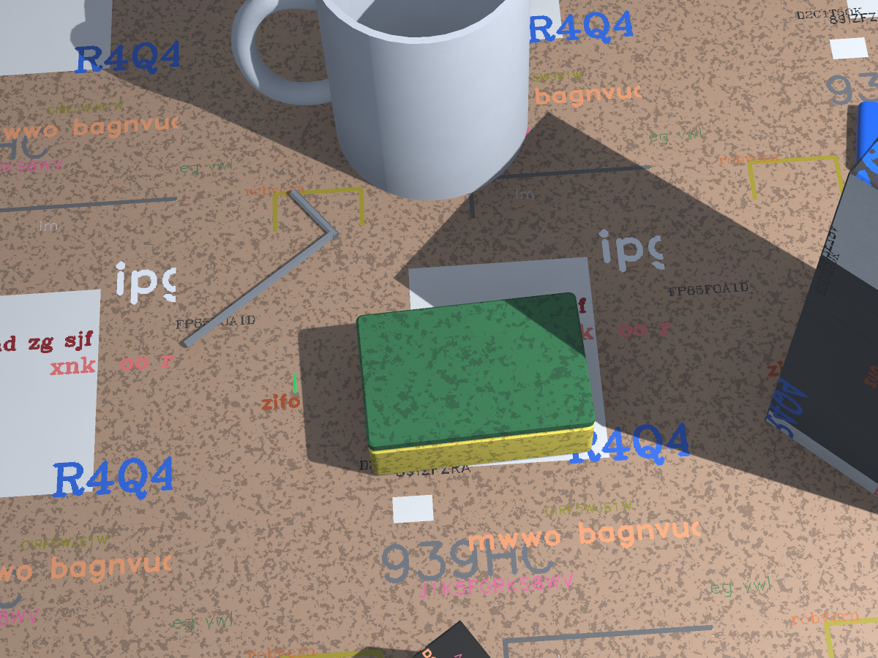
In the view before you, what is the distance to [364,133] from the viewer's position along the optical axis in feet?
2.261

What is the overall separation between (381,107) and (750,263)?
16.8 cm

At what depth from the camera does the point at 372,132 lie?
68.4cm

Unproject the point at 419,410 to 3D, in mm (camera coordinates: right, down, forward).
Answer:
(-7, 31, 640)

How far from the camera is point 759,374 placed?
676 millimetres

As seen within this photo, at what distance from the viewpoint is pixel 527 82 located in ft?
2.305

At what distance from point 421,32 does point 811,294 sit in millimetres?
252

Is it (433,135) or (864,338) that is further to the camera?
(433,135)

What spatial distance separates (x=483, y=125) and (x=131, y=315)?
0.166 metres

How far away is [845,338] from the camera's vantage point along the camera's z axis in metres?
0.577

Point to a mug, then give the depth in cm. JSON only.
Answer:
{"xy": [411, 87], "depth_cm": 64.5}

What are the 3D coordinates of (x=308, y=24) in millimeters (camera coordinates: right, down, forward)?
(-59, -139, 763)

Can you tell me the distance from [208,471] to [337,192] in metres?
0.137

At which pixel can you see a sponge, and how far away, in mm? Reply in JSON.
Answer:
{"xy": [475, 383], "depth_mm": 644}

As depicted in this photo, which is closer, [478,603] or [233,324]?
[478,603]

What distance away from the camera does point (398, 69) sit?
2.087 ft

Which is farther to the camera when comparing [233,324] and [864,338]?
[233,324]

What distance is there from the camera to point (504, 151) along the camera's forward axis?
71.1 centimetres

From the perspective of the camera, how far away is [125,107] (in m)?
0.746
